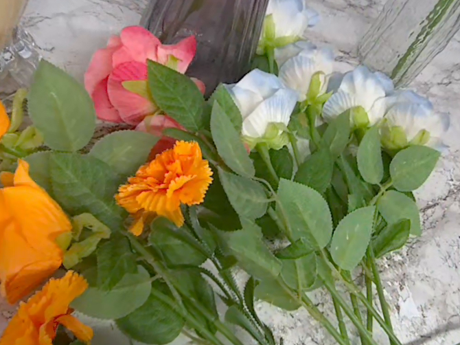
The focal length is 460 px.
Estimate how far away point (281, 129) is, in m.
0.37
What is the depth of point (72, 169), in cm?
30.0
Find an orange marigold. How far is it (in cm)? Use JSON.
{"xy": [173, 183], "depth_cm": 28.2}
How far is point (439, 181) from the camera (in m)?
0.52
